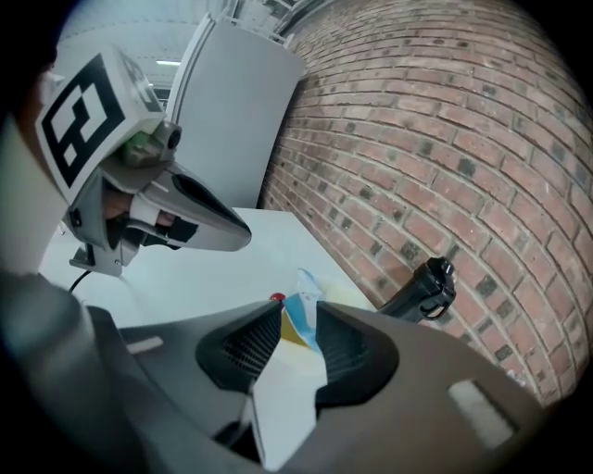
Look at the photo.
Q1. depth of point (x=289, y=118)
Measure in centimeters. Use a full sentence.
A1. The distance from the camera to point (x=289, y=118) is 66.0 cm.

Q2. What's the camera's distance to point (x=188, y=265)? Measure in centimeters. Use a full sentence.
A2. The distance from the camera to point (x=188, y=265) is 23.8 cm.

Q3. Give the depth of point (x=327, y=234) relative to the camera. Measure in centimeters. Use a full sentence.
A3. From the lens, point (x=327, y=234) is about 48.9 cm away.

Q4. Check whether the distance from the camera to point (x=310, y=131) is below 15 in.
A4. No.

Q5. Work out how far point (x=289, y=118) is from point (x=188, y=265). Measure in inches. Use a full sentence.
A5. The vector from point (x=289, y=118) to point (x=188, y=265) has a length of 33.8 in.

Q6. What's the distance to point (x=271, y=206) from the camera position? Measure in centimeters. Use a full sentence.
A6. The range from the camera to point (x=271, y=206) is 84.3 cm.

